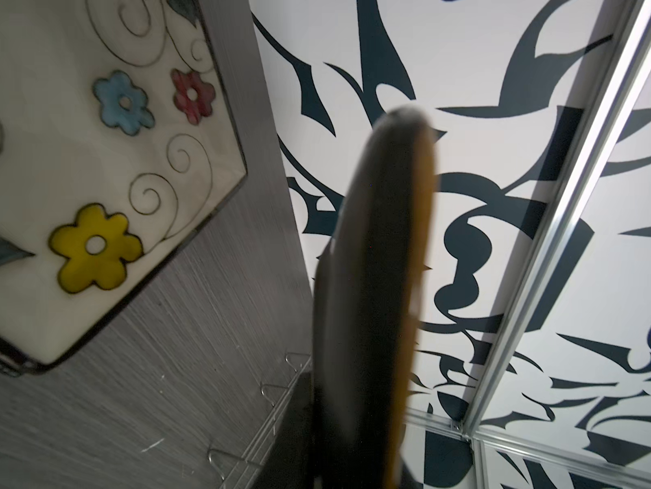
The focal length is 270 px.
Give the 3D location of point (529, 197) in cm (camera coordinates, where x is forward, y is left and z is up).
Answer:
(38.9, -29.8, 6.5)

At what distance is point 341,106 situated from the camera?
389 mm

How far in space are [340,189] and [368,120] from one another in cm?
12.1

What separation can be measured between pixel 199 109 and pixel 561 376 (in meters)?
0.812

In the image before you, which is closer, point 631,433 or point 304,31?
point 304,31

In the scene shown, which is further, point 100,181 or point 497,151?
point 497,151

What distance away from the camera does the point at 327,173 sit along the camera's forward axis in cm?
46.4

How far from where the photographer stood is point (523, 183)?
1.248 feet

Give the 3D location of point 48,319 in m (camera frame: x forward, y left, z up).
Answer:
(0.150, 0.147, -0.037)

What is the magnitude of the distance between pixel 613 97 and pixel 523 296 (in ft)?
0.972

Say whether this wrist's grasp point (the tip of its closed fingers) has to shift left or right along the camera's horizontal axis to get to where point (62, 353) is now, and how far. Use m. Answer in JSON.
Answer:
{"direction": "left", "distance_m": 0.145}

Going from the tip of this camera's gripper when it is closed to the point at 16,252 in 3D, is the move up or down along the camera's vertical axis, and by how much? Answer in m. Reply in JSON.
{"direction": "up", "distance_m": 0.044}

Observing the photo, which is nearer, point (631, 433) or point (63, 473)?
point (63, 473)

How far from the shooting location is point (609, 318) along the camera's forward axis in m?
0.465

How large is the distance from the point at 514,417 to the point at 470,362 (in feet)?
0.821

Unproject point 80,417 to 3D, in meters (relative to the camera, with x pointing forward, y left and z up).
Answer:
(0.197, 0.170, -0.111)

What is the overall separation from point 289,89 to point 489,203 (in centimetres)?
34.3

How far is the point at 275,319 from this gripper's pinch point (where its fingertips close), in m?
0.380

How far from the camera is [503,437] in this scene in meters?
0.809

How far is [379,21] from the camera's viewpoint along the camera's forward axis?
316mm

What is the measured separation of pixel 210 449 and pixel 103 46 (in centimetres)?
37.7

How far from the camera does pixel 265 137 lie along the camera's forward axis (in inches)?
14.64

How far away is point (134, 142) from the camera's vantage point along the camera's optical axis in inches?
7.29

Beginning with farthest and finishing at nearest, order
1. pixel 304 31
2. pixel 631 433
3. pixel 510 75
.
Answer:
pixel 631 433
pixel 304 31
pixel 510 75

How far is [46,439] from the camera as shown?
0.592 ft

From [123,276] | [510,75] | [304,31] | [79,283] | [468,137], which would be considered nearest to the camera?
[79,283]

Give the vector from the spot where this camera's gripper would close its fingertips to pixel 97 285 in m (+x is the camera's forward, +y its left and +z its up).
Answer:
(0.074, 0.140, 0.024)
